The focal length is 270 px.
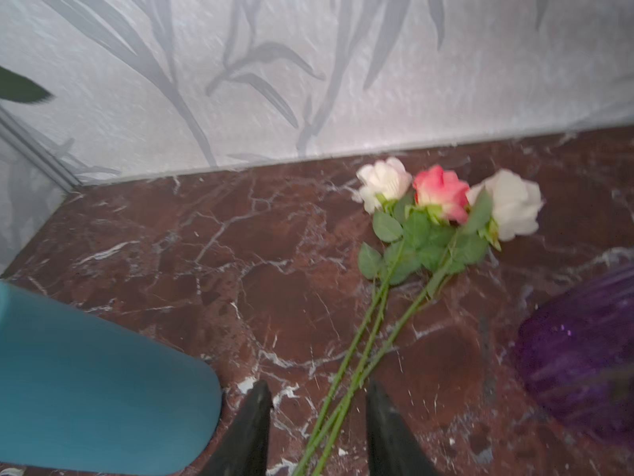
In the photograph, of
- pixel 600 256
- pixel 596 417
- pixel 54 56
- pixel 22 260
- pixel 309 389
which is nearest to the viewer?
pixel 596 417

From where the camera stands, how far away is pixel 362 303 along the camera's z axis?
1.079 ft

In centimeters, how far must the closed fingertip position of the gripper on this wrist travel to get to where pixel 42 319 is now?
16.2

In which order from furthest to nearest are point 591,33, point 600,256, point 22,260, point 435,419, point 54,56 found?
point 22,260 > point 54,56 > point 591,33 > point 600,256 > point 435,419

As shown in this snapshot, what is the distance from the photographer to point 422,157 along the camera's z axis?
457 mm

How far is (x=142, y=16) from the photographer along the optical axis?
0.403 metres

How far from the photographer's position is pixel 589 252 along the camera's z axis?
0.311m

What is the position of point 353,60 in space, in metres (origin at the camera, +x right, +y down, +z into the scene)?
(0.057, -0.261, 0.423)

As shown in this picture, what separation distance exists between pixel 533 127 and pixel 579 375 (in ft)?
1.314

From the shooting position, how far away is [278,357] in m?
0.311

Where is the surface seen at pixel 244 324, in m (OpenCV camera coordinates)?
(-0.094, 0.104, 0.343)

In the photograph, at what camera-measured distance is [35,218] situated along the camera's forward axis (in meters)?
0.605

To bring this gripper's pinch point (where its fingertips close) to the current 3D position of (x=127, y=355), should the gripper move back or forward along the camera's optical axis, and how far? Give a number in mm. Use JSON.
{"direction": "forward", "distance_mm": 99}

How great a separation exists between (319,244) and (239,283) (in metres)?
0.126

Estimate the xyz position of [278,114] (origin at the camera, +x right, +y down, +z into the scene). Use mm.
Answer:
(-72, -214, 500)

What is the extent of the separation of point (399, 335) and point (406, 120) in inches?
14.09

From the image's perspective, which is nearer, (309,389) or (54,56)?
(309,389)

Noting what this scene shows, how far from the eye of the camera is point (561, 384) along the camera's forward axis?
21.1 cm

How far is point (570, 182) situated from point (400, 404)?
364 mm

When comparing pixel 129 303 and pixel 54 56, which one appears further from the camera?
pixel 54 56

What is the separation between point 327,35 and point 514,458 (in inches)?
20.13

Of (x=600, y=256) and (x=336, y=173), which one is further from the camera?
(x=336, y=173)

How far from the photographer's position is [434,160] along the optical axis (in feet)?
1.465

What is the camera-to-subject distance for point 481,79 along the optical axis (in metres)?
0.424

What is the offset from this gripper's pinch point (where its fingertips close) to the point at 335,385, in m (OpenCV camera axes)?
(0.021, 0.093, 0.185)

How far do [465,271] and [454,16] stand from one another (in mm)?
327

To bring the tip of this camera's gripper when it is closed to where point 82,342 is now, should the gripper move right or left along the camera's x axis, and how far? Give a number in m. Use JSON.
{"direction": "left", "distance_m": 0.144}
